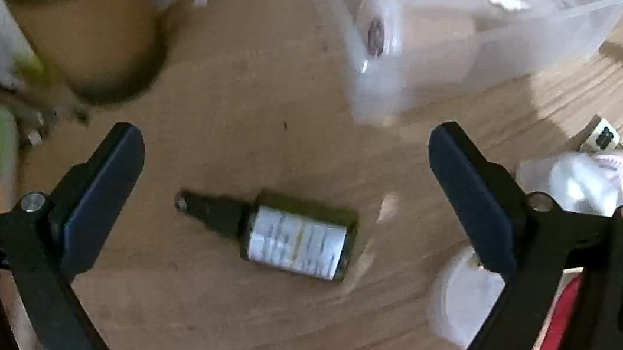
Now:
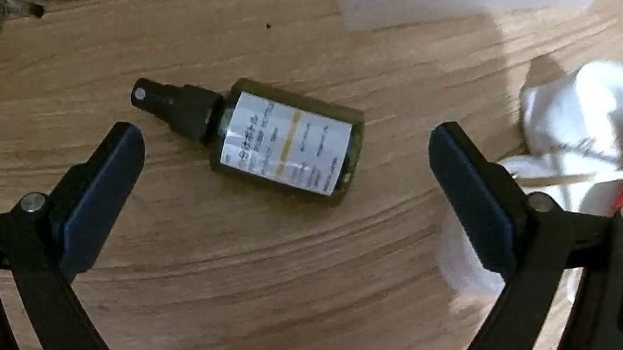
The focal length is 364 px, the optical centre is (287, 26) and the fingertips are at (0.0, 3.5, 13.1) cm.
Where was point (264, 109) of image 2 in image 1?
[278, 219]
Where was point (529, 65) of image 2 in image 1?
[528, 132]
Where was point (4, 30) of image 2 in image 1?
[56, 136]
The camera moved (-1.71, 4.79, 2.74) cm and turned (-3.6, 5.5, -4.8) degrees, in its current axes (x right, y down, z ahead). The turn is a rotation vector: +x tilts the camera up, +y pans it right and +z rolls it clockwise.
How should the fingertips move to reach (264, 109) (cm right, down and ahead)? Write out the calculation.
Same point in image 1: (278, 219)
Lens distortion: too large to triangulate
Estimated depth ≈ 12.5 cm
Right of the camera = (x - centre x) * depth / focal length = (264 - 287) * 12.5 / 364 = -0.8 cm
Down from the camera = (y - centre y) * depth / focal length = (109 - 26) * 12.5 / 364 = 2.9 cm
From the fingertips = (right, down, depth) - fingertips = (-0.8, 2.9, 12.5) - (0.0, 3.5, 13.1) = (-0.8, -0.6, -0.6) cm
Is that point where the fingertips would close? yes
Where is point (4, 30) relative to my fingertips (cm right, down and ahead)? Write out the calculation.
Same point in image 1: (56, 136)
Lens distortion: too large to triangulate
Estimated depth ≈ 17.7 cm
Right of the camera ≈ -17.7 cm
Down from the camera ≈ 0.3 cm
From the fingertips = (right, down, depth) - fingertips = (-17.7, 0.3, 17.7) - (0.0, 3.5, 13.1) = (-17.7, -3.2, 4.6) cm
Is that point where the fingertips would close? no
